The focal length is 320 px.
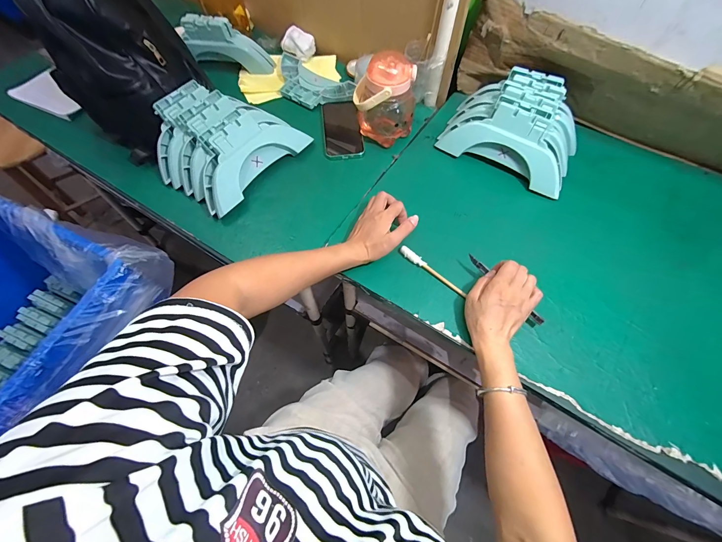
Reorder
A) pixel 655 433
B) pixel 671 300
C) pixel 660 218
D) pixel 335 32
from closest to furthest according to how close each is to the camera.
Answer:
1. pixel 655 433
2. pixel 671 300
3. pixel 660 218
4. pixel 335 32

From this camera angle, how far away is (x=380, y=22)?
2.291 feet

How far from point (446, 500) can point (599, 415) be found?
0.303m

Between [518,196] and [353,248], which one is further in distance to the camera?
[518,196]

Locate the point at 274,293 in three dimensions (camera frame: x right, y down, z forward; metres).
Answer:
(-0.105, 0.028, 0.385)

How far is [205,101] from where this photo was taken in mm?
604

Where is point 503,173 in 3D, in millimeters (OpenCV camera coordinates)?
(282, -192, 625)

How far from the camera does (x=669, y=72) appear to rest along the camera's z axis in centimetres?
49.3

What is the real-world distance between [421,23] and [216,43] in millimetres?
472

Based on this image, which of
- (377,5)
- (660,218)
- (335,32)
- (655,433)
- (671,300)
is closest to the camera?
(655,433)

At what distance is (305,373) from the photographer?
3.836 ft

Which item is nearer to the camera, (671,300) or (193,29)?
(671,300)

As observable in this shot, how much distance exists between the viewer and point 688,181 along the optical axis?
0.623 m

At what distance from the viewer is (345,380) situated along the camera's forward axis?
65.3 centimetres

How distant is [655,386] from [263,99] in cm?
92.9

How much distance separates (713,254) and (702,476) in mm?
358

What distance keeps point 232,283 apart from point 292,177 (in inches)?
14.29

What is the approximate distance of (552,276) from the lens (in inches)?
20.80

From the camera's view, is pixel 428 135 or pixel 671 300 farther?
pixel 428 135

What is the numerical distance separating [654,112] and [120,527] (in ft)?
2.747

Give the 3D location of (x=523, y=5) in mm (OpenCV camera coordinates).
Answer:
(278, -454, 542)

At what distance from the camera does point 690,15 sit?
460 mm

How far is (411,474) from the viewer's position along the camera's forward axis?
553mm
